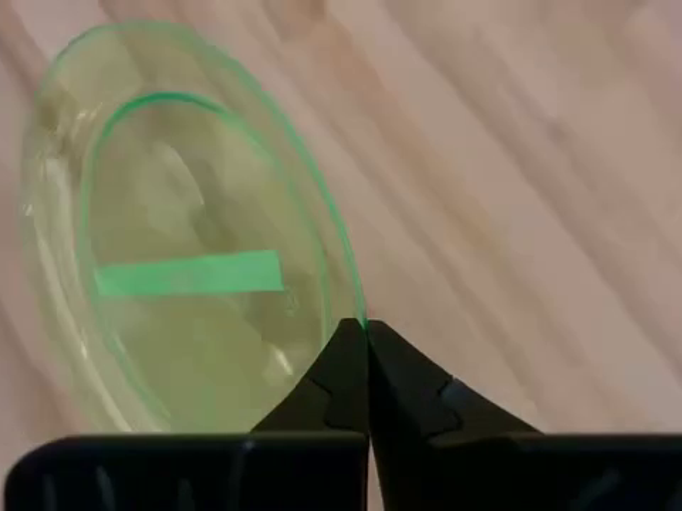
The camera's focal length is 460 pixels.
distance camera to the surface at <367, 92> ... 0.225 m.
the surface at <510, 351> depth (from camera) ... 0.206 m.
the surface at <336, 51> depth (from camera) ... 0.229 m.
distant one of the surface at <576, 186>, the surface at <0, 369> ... The surface at <0, 369>.
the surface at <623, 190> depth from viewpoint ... 0.205 m.
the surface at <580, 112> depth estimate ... 0.210 m.
